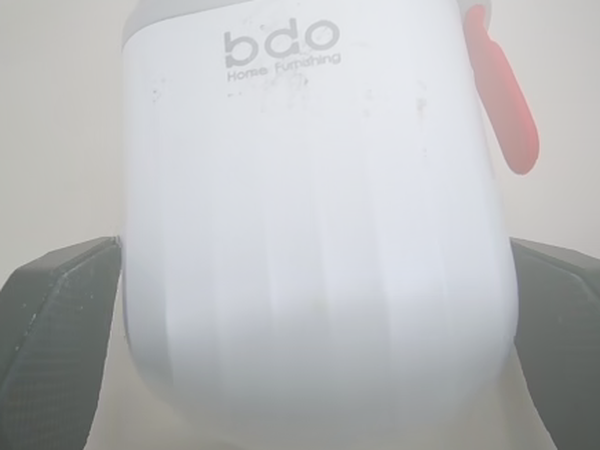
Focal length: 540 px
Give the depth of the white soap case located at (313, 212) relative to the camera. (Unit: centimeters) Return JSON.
{"value_cm": 7.7}
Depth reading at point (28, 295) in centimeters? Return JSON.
{"value_cm": 6.8}
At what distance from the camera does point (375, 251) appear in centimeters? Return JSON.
{"value_cm": 7.5}
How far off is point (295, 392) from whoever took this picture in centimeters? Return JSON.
{"value_cm": 7.2}
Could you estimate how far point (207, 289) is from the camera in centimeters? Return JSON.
{"value_cm": 7.5}
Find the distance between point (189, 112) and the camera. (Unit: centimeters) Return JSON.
{"value_cm": 8.7}
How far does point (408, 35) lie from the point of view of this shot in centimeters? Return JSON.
{"value_cm": 8.7}
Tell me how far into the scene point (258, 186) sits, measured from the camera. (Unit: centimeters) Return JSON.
{"value_cm": 8.0}
